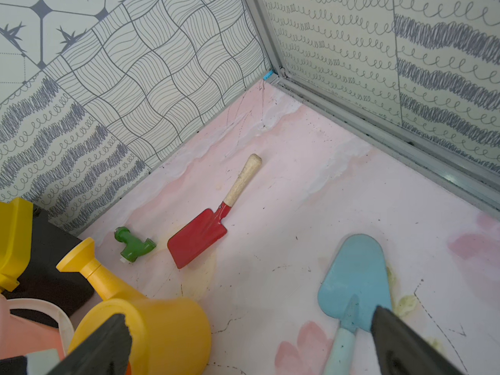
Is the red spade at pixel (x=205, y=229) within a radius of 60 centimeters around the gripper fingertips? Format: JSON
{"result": true}
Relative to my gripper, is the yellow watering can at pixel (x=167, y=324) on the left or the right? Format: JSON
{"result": "left"}
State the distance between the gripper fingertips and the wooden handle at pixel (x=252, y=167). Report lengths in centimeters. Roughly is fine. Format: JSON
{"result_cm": 33}
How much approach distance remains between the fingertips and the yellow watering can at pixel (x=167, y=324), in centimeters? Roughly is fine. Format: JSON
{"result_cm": 11}
